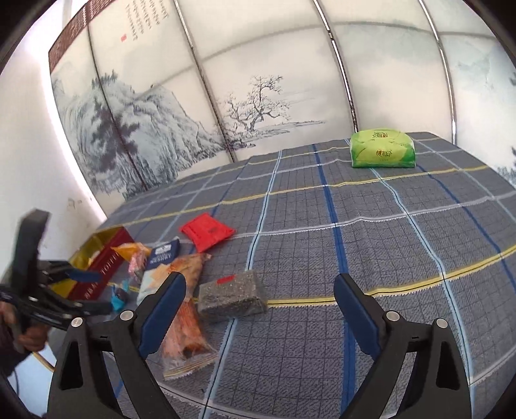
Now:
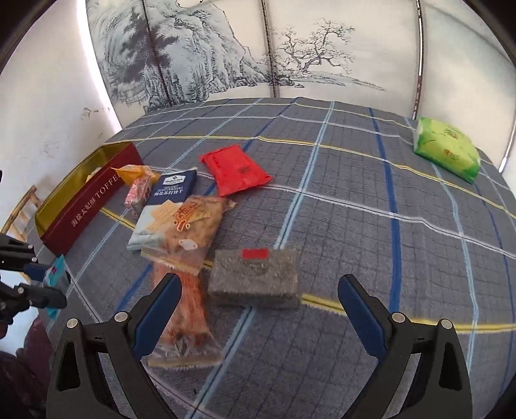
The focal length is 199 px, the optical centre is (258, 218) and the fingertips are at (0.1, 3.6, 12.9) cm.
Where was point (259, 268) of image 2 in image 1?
[229, 287]
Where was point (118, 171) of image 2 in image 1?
[117, 249]
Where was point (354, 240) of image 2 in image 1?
[301, 253]
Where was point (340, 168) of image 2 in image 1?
[287, 206]
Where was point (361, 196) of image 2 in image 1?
[305, 221]
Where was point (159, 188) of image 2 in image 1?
[153, 257]
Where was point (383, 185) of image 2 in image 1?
[324, 205]
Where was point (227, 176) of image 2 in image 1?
[201, 238]
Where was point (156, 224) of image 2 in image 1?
[156, 282]
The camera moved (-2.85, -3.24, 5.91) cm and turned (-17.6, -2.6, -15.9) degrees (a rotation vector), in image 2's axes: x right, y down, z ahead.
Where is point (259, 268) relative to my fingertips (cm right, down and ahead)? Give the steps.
In image 1: (229, 287)
Lens distortion: small
Without the rotation = (229, 287) rotated by (17.6, 2.6, 15.9) degrees = (231, 215)
Disparity in y = 215 - 268 = -53 px
Pixels from centre = 215 - 218 = -3 px
Depth = (focal length × move down - pixels from centre × move ahead) / disparity = (199 × (-3.24) - (-3) × 5.91) / (-53) = (-644.76 - (-17.73)) / (-53) = -627.03 / (-53) = 11.8 cm
Right of the camera = (x - centre x) × depth / focal length = (259 - 258) × 11.8 / 199 = 0.1 cm
Down from the camera = (y - centre y) × depth / focal length = (268 - 218) × 11.8 / 199 = 3.0 cm
Offset = (right, down, depth) - fingertips = (0.1, 3.0, 11.8) - (0.1, 3.6, 12.9) = (0.0, -0.6, -1.1) cm
Between the fingers? yes
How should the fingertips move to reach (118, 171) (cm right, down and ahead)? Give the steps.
In image 1: (117, 249)
Lens distortion: too large to triangulate
Depth ≈ 22.5 cm
Right of the camera ≈ -19.8 cm
Down from the camera ≈ -6.7 cm
Offset = (right, down, depth) - fingertips = (-19.8, -6.7, 22.5) - (0.1, 3.6, 12.9) = (-19.9, -10.3, 9.6) cm
Between the fingers? no
